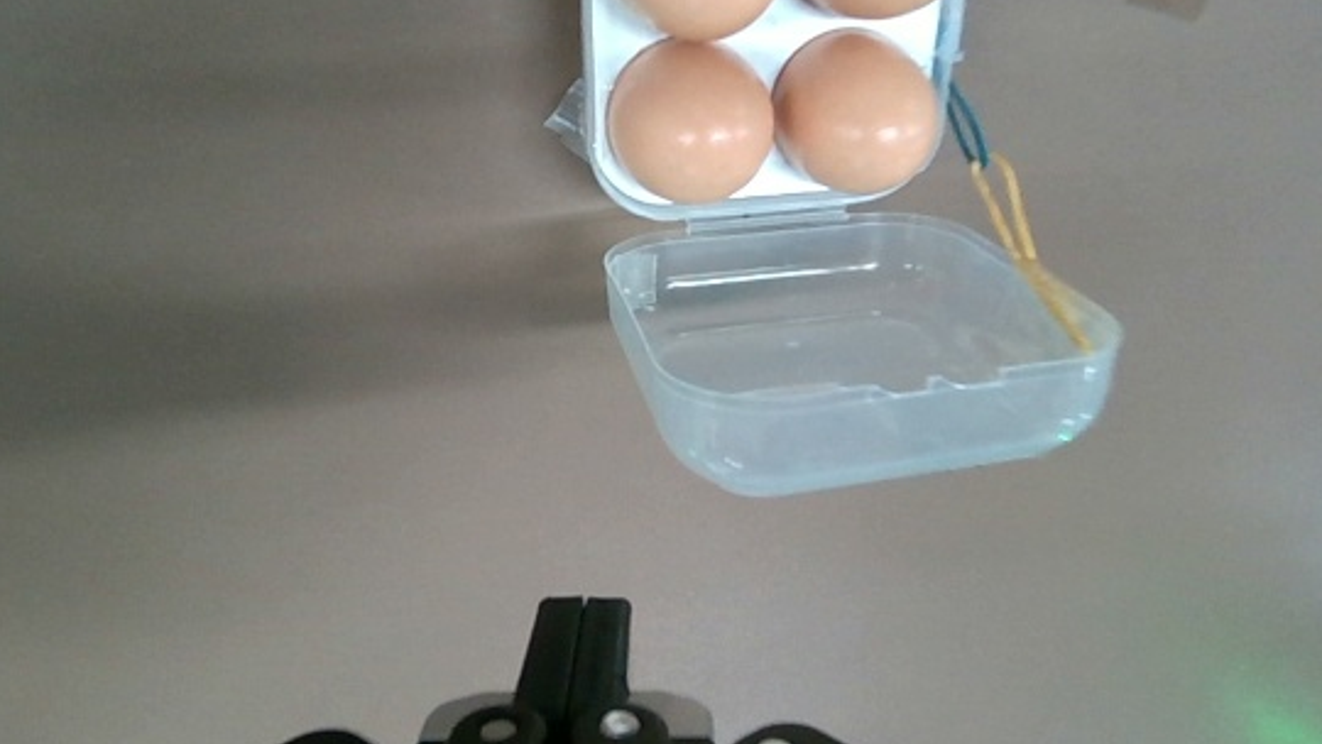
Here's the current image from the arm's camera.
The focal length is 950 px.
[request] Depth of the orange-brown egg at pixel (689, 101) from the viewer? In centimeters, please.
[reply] 23.6
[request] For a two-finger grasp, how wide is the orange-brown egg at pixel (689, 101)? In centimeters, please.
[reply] 4.2
